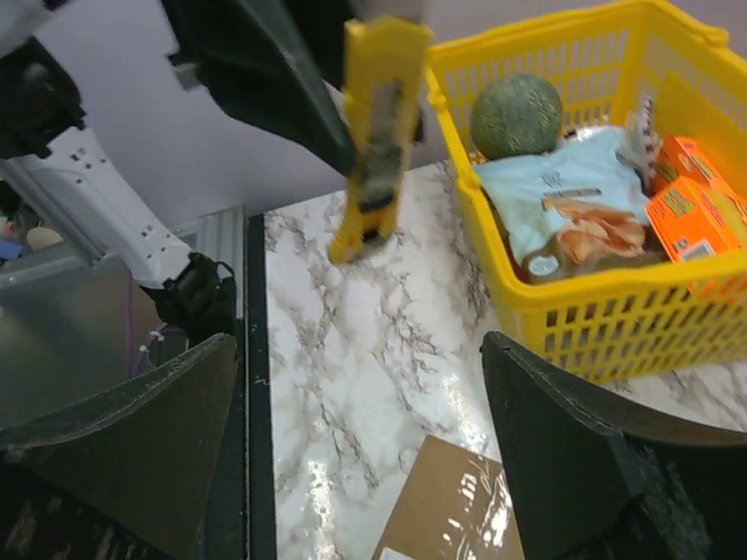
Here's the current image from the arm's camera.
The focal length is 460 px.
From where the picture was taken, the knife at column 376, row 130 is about 14 centimetres away.
